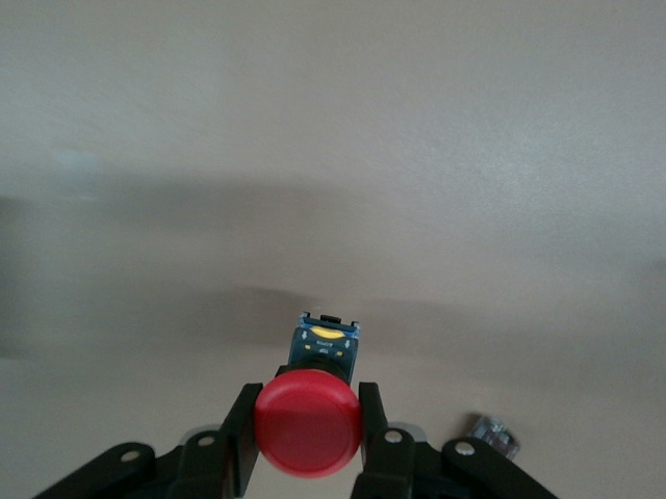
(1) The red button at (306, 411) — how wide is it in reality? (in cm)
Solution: 3.6 centimeters
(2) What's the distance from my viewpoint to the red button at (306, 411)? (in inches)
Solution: 5.2 inches
